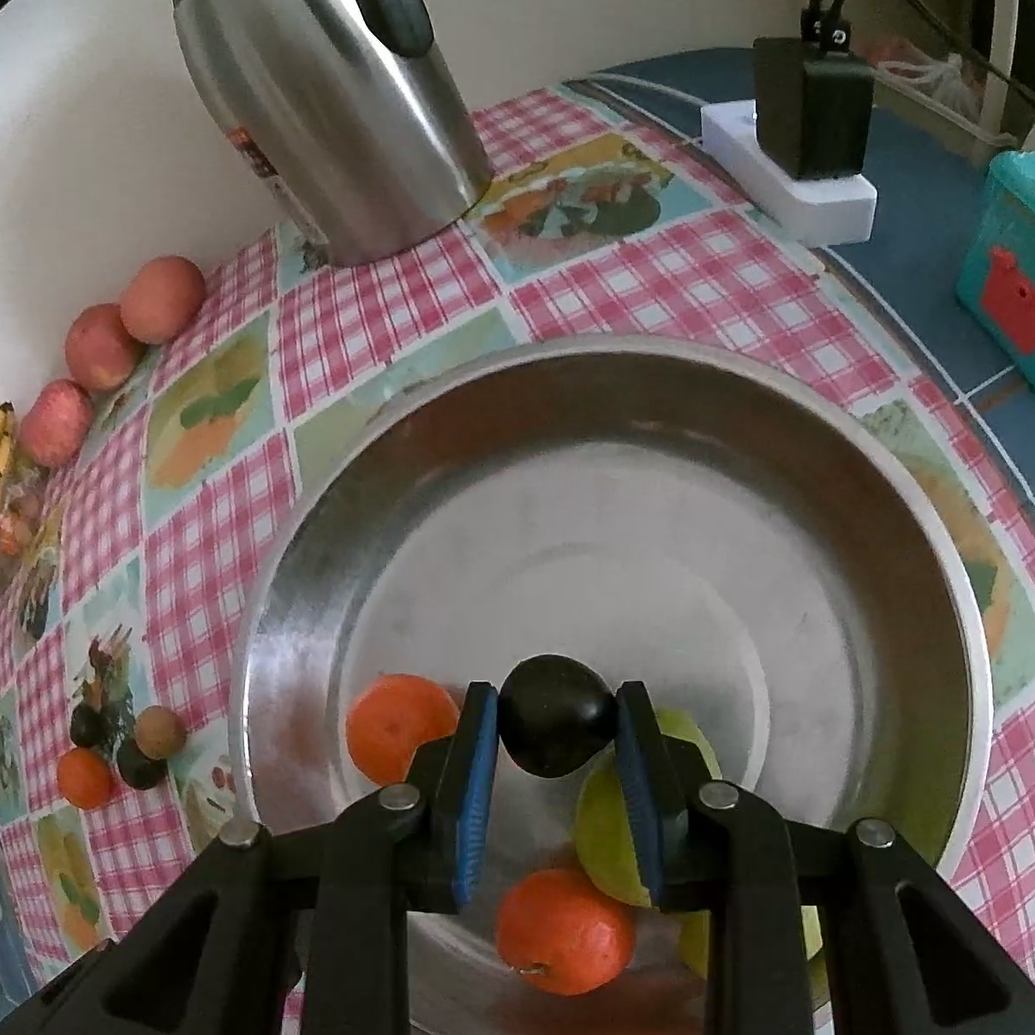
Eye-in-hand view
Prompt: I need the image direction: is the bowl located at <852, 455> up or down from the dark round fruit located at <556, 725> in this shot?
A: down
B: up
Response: B: up

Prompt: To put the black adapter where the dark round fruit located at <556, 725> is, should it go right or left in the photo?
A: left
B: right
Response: A: left

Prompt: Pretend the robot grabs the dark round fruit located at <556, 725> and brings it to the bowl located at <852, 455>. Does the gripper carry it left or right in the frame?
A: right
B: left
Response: A: right

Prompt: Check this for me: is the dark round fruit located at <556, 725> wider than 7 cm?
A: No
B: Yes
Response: A: No

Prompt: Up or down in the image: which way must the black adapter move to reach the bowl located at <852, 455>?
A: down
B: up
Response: A: down

